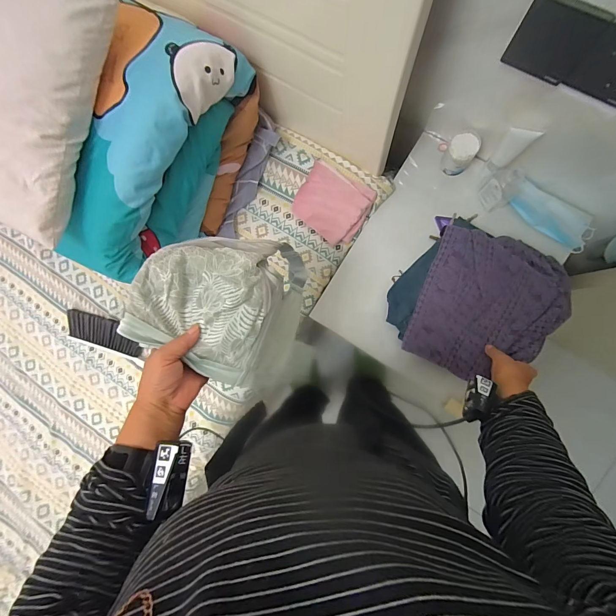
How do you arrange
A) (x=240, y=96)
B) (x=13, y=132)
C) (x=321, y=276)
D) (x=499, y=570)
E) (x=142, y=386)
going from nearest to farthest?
(x=499, y=570) < (x=142, y=386) < (x=13, y=132) < (x=240, y=96) < (x=321, y=276)

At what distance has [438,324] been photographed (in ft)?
1.979

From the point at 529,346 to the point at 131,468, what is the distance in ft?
2.095

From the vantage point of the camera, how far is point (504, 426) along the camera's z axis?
39.2cm

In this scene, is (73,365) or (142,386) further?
(73,365)

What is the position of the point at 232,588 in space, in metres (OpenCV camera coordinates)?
(-0.037, 0.138, 0.155)

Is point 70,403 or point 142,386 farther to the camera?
point 70,403

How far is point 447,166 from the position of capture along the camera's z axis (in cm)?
67.2

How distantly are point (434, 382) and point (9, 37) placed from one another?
2.821ft

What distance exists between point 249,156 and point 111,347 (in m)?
0.581

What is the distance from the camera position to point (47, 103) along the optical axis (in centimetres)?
40.4

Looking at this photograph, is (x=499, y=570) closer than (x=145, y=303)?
Yes

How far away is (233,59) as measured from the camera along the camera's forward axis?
48.9cm

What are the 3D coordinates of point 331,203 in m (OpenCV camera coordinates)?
(0.049, -0.223, 0.671)

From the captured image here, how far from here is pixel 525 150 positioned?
0.566 meters

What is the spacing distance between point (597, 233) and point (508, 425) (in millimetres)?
505

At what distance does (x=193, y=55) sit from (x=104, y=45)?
0.113 meters

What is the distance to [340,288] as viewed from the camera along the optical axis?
697mm

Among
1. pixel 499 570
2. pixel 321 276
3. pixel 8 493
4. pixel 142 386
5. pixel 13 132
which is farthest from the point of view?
pixel 8 493

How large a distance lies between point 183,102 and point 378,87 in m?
0.350

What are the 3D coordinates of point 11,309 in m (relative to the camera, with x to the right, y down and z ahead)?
(-0.795, 0.003, 0.847)

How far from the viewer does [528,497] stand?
0.930 ft

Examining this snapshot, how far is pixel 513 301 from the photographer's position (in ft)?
1.903
